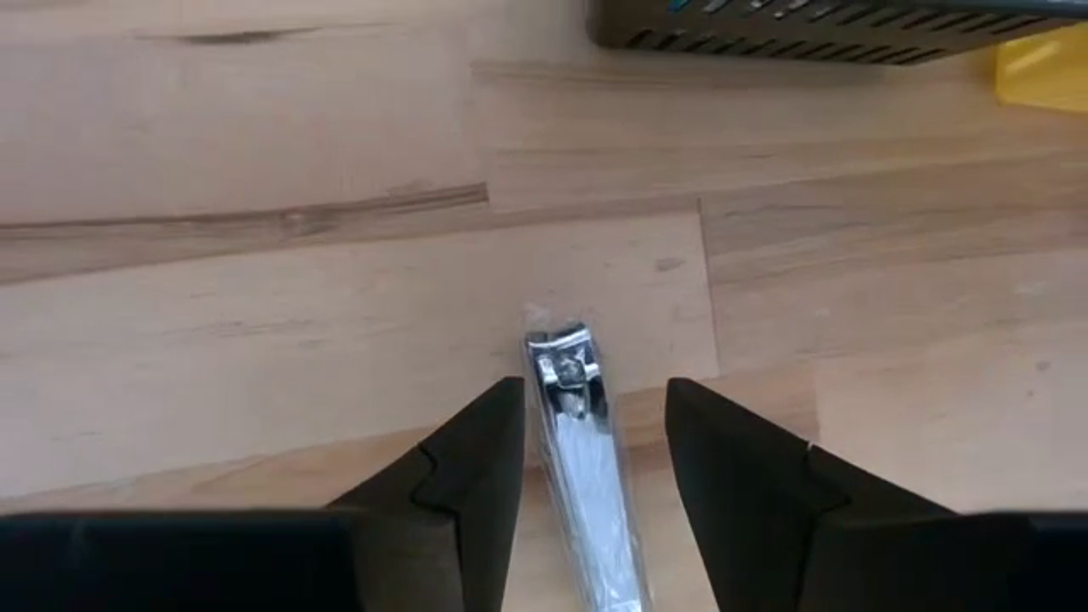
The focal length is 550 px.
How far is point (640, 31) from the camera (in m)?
0.12
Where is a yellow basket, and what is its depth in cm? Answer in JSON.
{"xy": [1044, 58], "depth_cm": 14.8}
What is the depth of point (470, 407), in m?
0.09
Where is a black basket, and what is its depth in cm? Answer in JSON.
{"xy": [828, 31], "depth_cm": 11.5}
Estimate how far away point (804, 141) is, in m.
0.15
